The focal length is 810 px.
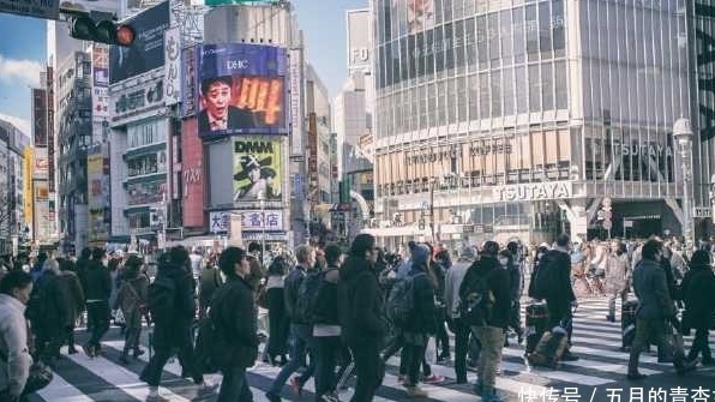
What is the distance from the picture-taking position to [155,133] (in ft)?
243

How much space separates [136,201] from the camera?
76969 mm

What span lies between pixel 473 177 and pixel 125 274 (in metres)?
43.7

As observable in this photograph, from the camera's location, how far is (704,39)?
5878 centimetres

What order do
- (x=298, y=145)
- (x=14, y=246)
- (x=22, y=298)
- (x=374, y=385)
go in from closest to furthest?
(x=22, y=298), (x=374, y=385), (x=14, y=246), (x=298, y=145)

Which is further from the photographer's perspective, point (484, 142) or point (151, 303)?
point (484, 142)

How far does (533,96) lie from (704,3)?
17.2m

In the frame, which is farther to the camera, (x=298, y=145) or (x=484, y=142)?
(x=298, y=145)

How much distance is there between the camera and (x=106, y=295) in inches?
590

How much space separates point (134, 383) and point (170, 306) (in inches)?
93.9

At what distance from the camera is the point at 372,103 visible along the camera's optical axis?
220ft

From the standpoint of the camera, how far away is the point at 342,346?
9.07 m

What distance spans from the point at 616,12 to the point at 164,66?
38477mm

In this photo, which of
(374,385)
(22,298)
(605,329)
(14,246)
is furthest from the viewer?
(14,246)

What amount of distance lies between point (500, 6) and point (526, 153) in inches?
393

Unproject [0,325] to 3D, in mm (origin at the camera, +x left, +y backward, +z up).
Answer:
(2561, -5789, -895)

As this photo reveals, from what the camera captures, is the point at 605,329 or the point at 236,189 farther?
the point at 236,189

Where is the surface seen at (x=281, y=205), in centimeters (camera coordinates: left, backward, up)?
(613, -6493, -39)

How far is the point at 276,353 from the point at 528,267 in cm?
2506

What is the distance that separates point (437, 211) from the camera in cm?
5870

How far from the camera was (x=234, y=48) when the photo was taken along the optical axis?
6378 cm

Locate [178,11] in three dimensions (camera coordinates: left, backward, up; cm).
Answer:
(1599, -7185, 1690)

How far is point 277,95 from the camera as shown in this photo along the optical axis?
64.5 meters
